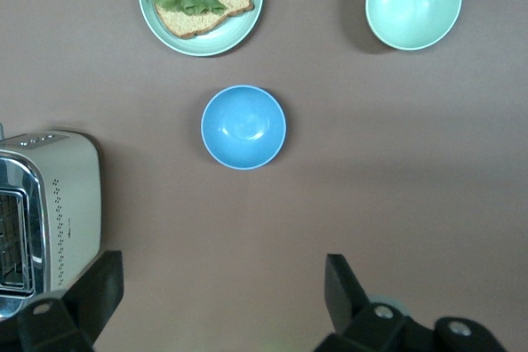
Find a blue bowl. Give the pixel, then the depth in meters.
(244, 126), 0.591 metres
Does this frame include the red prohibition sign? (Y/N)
N.
